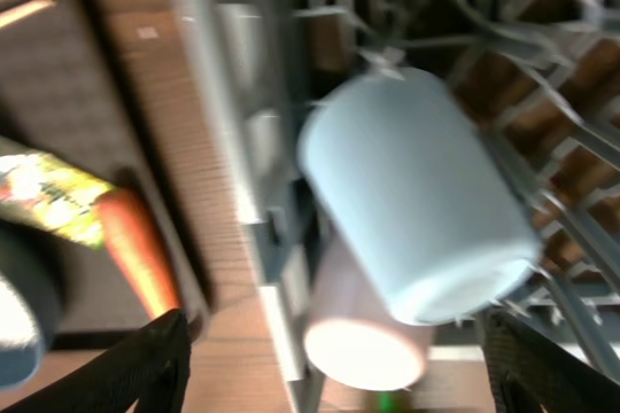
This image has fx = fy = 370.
How far apart are the fingertips and the carrot? No need to be exact. 8 inches
How far apart are the fingertips and the brown tray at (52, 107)? No need to be exact. 10 inches
